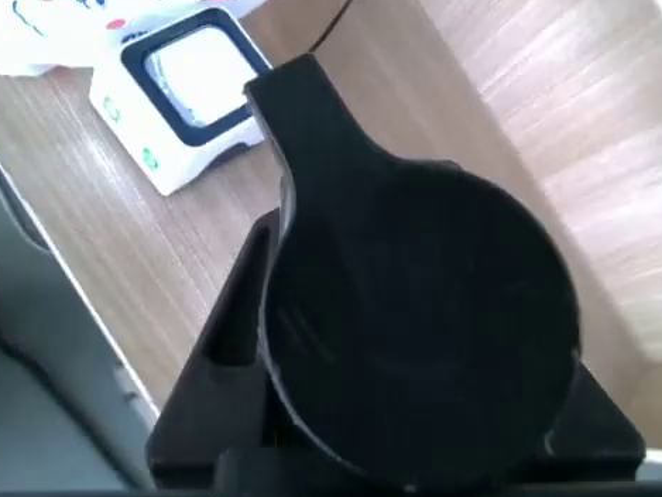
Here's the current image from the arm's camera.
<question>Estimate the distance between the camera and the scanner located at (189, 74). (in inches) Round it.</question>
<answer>The camera is separated from the scanner located at (189, 74) by 12 inches.</answer>
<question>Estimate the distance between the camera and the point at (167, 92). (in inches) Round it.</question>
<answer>The camera is separated from the point at (167, 92) by 12 inches.</answer>
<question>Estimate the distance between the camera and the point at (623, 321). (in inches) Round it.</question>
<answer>The camera is separated from the point at (623, 321) by 21 inches.</answer>
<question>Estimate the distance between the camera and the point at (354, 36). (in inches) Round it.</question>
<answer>The camera is separated from the point at (354, 36) by 19 inches.</answer>
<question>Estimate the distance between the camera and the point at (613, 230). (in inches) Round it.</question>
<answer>The camera is separated from the point at (613, 230) by 20 inches.</answer>
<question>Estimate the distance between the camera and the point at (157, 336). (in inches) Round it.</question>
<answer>The camera is separated from the point at (157, 336) by 12 inches.</answer>
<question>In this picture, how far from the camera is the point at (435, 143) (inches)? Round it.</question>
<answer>In camera coordinates, the point at (435, 143) has a depth of 19 inches.</answer>
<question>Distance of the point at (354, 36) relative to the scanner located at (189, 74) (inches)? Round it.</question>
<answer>The segment joining the scanner located at (189, 74) and the point at (354, 36) has a length of 9 inches.</answer>
